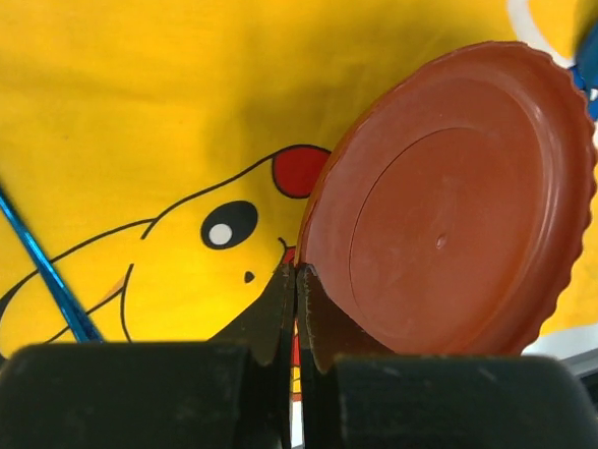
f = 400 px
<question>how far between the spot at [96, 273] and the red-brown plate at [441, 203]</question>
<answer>Just about 16.4 centimeters.</answer>
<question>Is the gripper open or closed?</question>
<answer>The gripper is closed, with its fingers pressed together at the bottom of the picture.</answer>
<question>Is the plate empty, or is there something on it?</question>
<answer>The plate is empty.</answer>
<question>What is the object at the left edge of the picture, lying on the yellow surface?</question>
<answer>It is a thin, shiny blue stick-like object that looks like a handle.</answer>
